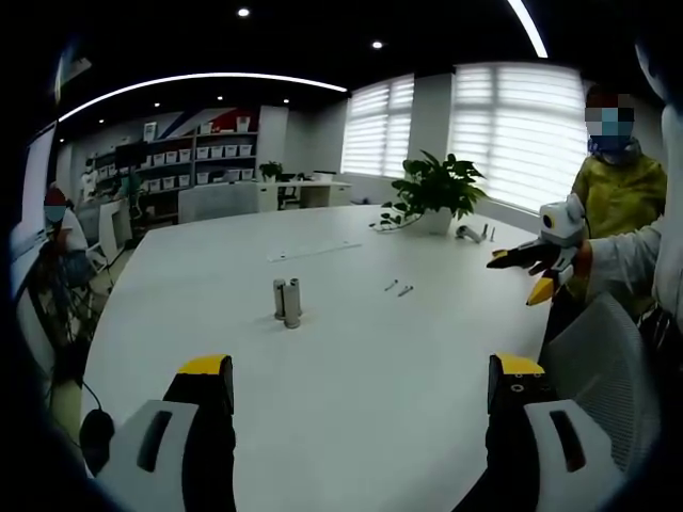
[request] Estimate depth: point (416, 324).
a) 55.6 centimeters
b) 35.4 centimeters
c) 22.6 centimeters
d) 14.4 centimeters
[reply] b
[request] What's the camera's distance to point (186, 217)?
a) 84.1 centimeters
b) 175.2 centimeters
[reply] a
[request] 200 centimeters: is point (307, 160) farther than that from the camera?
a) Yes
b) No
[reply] a
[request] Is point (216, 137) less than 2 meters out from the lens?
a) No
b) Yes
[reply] a
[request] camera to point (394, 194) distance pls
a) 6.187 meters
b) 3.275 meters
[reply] b
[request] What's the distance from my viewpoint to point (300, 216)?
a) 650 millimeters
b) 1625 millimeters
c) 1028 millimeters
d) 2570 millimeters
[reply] c
